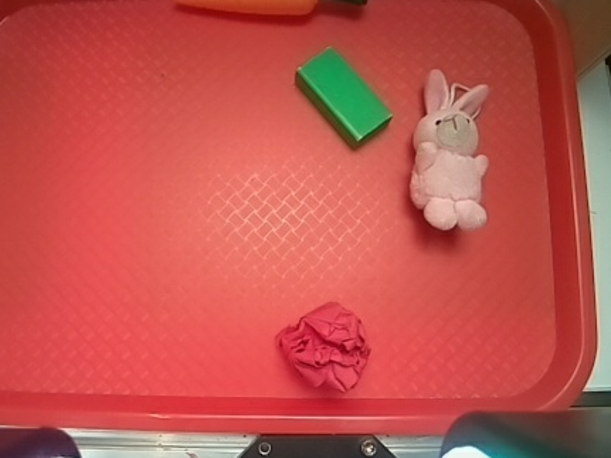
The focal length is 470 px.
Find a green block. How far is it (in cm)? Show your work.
Position in the image: (332, 84)
Edges: (309, 60), (374, 132)
Apparent span = √((374 − 309)² + (132 − 60)²) = 97 px
Real span ≈ 6.6 cm
Distance = focal length × real span ÷ apparent span = 470 × 6.6 ÷ 97 = 32.0 cm
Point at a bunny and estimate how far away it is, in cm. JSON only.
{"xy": [445, 186], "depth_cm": 28.8}
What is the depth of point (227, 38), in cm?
32.8
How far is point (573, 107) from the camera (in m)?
0.295
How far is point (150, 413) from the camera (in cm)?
29.3
